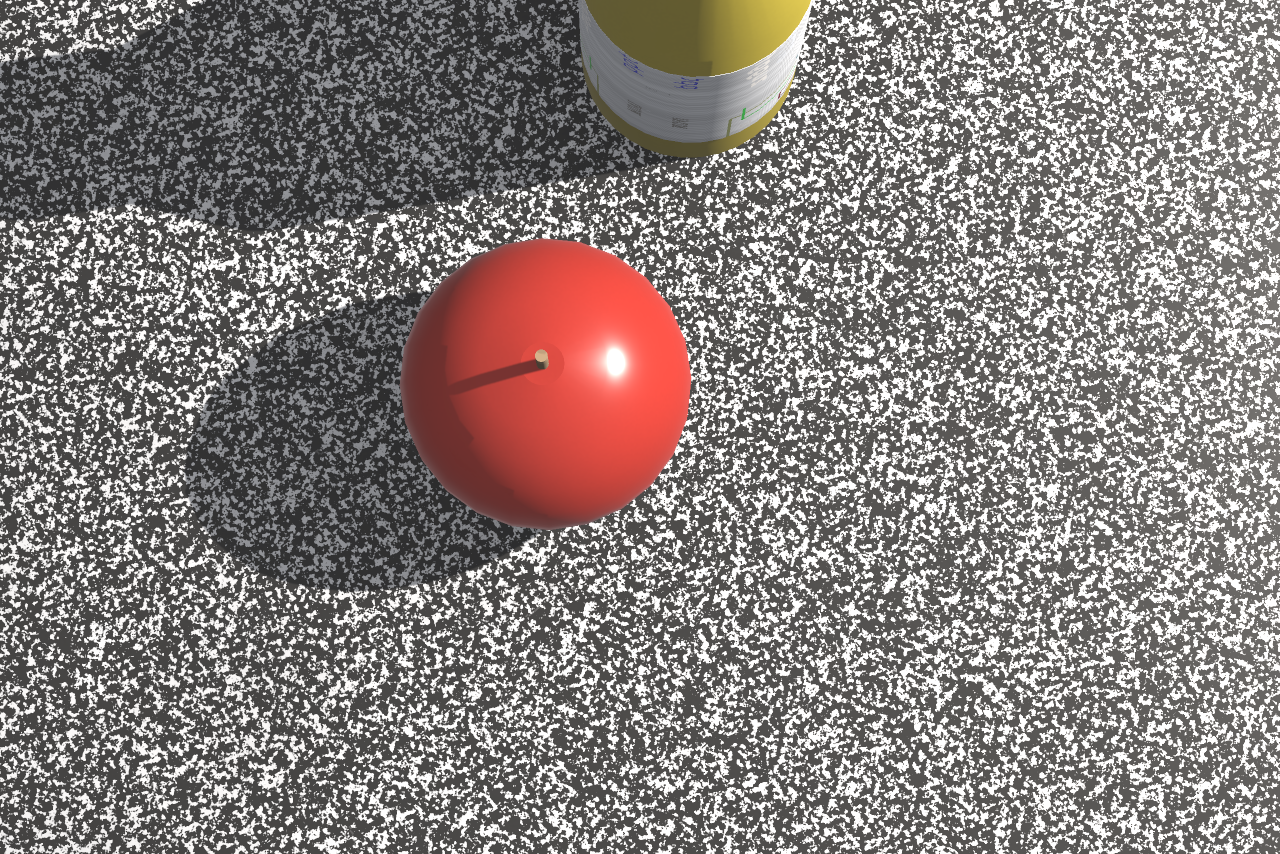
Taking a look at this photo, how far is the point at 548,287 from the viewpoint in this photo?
0.583 meters

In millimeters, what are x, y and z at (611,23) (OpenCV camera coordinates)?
(-6, -79, 558)

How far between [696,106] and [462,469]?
90 millimetres

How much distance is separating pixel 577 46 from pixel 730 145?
0.042m

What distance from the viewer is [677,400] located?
59.2 cm

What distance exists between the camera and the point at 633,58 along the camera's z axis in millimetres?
570

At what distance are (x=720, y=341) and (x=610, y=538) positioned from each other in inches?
1.98

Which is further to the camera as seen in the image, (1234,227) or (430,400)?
(1234,227)

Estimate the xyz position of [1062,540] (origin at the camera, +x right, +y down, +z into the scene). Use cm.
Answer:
(9.3, 2.5, 63.0)

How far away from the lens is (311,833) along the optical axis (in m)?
0.620

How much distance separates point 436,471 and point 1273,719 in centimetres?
19.2

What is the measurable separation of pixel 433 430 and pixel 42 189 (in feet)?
0.387

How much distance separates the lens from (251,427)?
2.073ft

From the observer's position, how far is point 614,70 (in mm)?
590

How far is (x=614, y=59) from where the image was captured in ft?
1.908

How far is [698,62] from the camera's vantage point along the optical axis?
22.00 inches

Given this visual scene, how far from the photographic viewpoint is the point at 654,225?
0.639m

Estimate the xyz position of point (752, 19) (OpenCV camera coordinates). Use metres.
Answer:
(0.022, -0.079, 0.551)

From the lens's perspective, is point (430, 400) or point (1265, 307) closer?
point (430, 400)

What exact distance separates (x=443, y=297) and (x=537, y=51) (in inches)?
3.14
